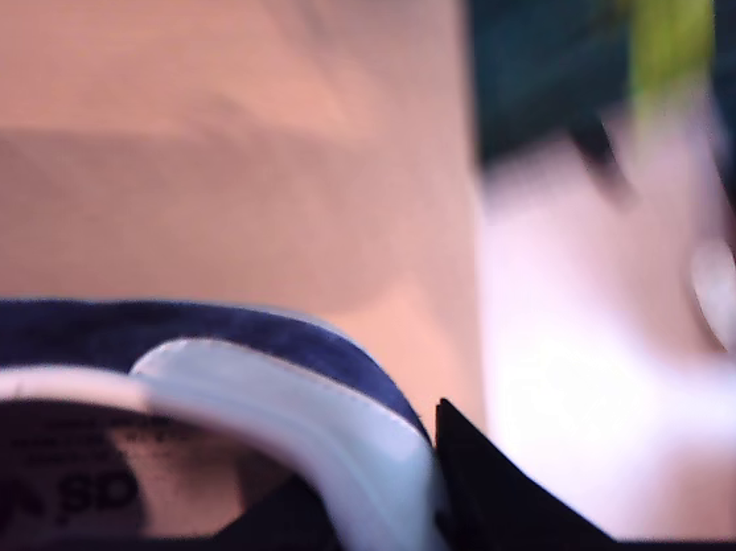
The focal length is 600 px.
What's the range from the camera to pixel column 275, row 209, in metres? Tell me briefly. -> The distance between the lens and pixel column 275, row 209 is 0.314 metres.
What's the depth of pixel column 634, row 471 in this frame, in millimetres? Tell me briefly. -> Pixel column 634, row 471 appears at a camera distance of 406 millimetres.
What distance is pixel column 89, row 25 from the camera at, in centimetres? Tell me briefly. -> From the viewpoint of this photo, pixel column 89, row 25 is 27.9 centimetres away.
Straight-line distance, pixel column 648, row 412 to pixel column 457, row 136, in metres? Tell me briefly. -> Between pixel column 648, row 412 and pixel column 457, row 136, the distance is 0.235 metres.
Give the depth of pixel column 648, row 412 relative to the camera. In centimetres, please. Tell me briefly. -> The z-distance from the camera to pixel column 648, row 412 is 41.0 centimetres.
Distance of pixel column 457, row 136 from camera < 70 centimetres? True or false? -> True.
